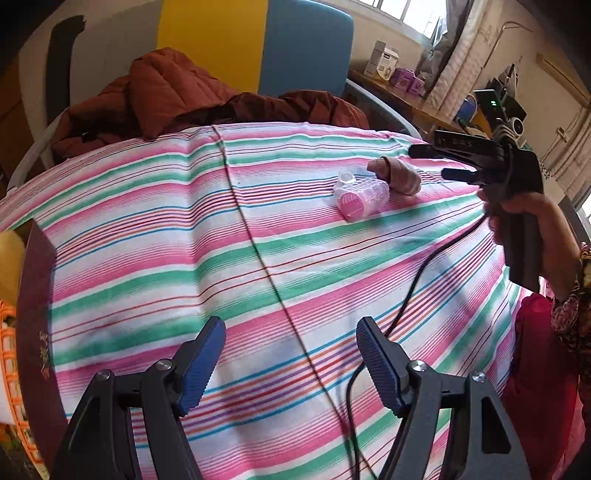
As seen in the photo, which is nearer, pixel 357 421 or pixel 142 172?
pixel 357 421

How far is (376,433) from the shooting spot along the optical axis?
0.126m

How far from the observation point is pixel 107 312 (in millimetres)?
136

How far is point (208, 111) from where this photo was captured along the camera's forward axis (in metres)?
0.317

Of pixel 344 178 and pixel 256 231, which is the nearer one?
pixel 256 231

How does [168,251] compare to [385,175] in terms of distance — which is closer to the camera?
[168,251]

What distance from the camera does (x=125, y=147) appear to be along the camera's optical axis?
0.243m

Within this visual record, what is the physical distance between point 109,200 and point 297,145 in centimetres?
26.2

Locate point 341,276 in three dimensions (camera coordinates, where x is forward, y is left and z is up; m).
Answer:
(0.199, -0.045, -0.018)

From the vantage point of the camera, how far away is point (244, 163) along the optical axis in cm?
25.5

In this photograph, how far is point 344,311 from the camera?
18.0cm

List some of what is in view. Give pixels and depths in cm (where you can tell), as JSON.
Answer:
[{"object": "rolled pink sock", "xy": [401, 175], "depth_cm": 27.3}, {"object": "dark red box", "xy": [35, 314]}, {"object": "orange basket", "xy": [8, 355]}, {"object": "striped cloth", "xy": [166, 236], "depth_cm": 18.7}, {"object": "rust-brown jacket", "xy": [166, 92], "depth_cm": 23.7}, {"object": "black cable", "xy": [409, 297]}]

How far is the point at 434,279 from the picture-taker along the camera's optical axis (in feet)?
0.729

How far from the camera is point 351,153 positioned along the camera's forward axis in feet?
1.062

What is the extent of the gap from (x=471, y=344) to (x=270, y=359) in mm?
225

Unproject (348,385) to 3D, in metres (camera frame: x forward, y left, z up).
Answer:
(0.147, -0.044, -0.096)

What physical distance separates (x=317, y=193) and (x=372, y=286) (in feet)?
0.398

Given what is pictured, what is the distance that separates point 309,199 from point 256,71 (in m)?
0.687
